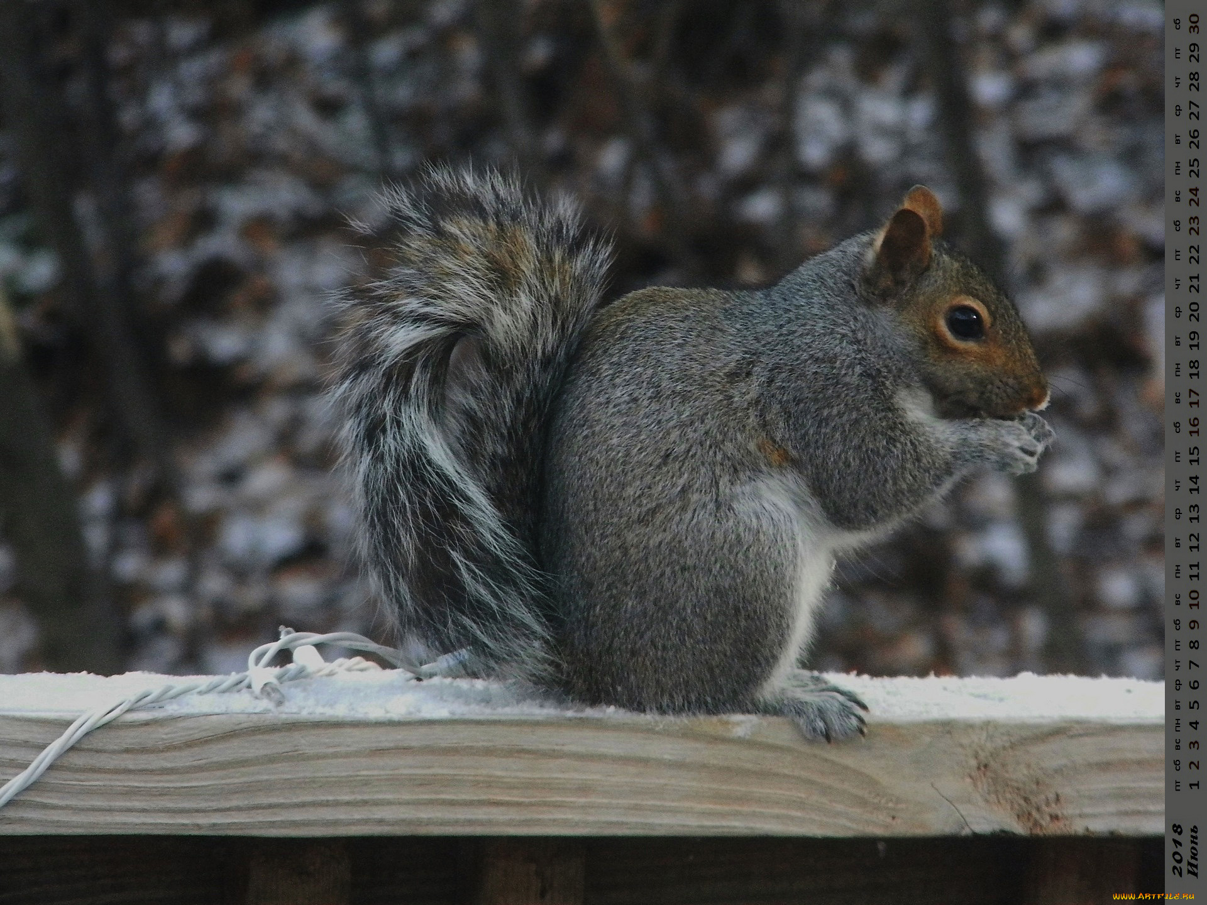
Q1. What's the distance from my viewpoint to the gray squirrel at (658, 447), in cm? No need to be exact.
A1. 64cm

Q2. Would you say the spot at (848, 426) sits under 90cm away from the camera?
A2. yes

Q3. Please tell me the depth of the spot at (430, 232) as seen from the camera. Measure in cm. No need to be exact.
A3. 65cm

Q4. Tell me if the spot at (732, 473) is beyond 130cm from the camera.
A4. no

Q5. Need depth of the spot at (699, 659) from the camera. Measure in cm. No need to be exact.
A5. 63cm

